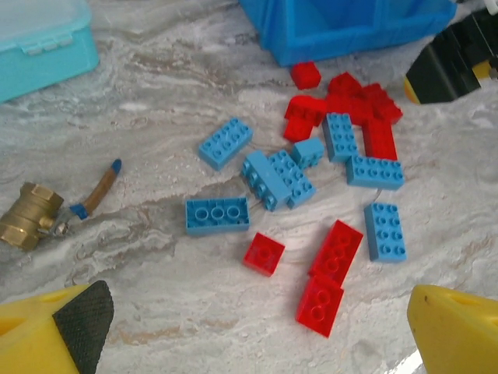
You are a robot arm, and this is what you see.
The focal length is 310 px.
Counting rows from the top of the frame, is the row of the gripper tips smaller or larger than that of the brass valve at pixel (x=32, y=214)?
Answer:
larger
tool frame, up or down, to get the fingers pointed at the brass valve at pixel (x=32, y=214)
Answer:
down
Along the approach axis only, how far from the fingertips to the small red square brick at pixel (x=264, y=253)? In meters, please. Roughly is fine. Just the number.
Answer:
0.17
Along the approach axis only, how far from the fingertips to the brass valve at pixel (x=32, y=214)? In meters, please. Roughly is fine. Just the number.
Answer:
0.17
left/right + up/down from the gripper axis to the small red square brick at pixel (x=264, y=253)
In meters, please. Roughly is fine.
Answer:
0.01 to the right, 0.12 down
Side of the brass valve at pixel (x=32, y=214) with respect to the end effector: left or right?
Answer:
left
